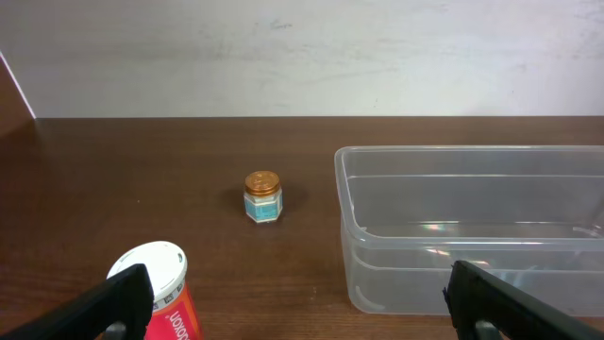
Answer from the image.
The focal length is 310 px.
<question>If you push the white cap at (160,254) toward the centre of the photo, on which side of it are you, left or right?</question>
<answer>Left</answer>
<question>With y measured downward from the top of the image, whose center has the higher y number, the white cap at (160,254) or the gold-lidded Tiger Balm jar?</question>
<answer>The white cap</answer>
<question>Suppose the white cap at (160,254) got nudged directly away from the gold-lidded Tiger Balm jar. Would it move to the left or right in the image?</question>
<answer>Left</answer>
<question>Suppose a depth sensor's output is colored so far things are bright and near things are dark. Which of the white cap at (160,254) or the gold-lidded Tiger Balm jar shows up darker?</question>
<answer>The white cap</answer>
